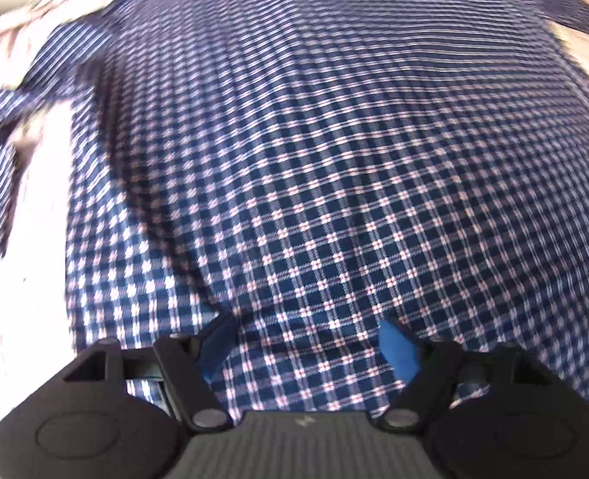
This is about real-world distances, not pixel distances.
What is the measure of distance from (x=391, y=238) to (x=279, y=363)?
0.301 feet

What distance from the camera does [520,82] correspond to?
0.215 metres

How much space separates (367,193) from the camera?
0.185 m

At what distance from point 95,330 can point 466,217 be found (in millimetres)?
243

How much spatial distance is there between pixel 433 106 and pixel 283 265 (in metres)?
0.155

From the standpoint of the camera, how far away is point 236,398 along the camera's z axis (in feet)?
0.512

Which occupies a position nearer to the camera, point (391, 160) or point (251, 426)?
point (251, 426)

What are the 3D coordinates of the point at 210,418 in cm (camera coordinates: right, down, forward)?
(-1.8, 3.8, 6.0)

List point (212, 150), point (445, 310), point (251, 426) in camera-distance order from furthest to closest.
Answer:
point (212, 150)
point (445, 310)
point (251, 426)

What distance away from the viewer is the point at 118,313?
0.575 ft

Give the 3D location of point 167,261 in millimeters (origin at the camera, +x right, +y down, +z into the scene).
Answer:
(-75, 12, 181)

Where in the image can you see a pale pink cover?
(44, 257)

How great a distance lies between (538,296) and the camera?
0.515ft

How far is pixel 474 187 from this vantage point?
0.600 feet

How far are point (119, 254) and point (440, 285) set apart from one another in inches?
7.64

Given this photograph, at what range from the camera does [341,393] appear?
6.03 inches

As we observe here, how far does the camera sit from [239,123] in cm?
20.8

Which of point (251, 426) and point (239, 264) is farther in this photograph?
point (239, 264)
